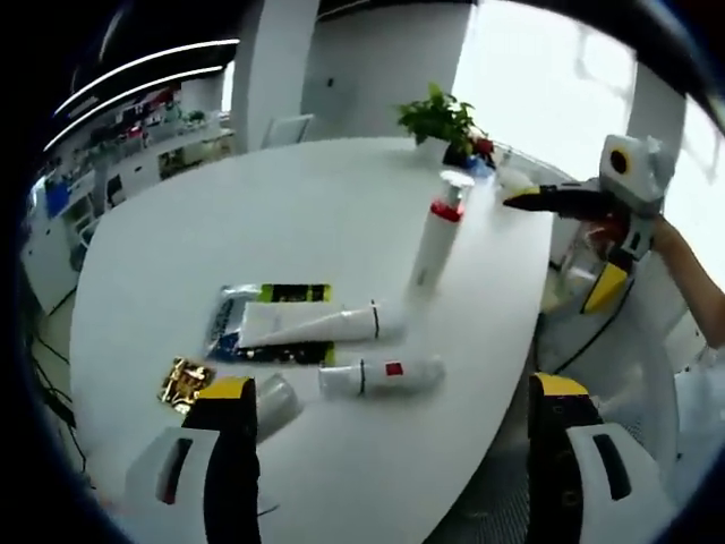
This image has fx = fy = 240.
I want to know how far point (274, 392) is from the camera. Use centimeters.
Approximately 17.4 cm
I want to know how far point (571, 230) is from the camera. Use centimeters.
Approximately 167.2 cm
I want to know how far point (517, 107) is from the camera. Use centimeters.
Approximately 158.9 cm
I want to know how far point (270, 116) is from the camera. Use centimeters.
Approximately 197.7 cm
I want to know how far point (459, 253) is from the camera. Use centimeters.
Approximately 43.7 cm
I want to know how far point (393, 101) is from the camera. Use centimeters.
Approximately 217.1 cm
